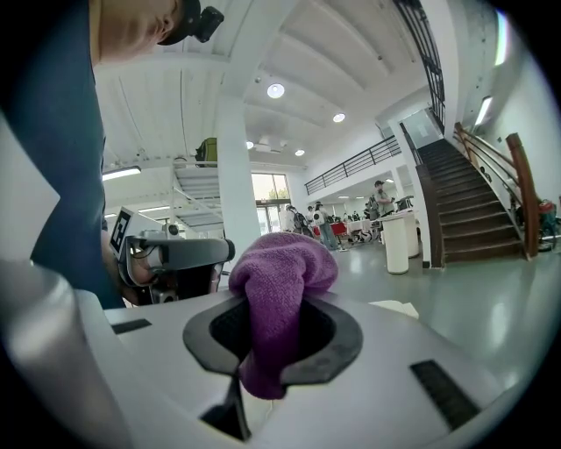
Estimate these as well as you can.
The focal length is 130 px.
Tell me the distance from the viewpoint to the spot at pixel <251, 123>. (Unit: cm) about 477.8 centimetres
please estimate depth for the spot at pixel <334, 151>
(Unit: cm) about 628.0 centimetres
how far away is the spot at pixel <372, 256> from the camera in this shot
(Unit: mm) about 2303 millimetres
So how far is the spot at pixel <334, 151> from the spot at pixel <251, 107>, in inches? about 182.0 inches
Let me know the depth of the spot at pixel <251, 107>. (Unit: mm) about 4006 millimetres
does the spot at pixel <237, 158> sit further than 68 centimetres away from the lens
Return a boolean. true
